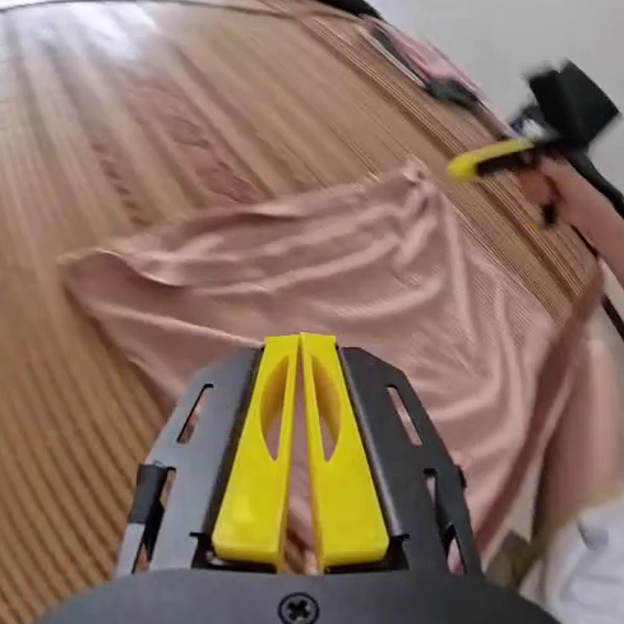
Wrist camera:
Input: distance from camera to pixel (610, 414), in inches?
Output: Roughly 25.7 in from the viewpoint.
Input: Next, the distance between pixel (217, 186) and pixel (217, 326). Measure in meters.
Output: About 0.206 m.
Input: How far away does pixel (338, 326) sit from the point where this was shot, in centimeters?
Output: 40.1 cm.
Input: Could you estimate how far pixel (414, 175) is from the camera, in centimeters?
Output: 67.9 cm or so.
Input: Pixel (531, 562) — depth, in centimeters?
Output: The depth is 61.6 cm.
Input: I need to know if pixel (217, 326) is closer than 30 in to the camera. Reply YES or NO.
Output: YES
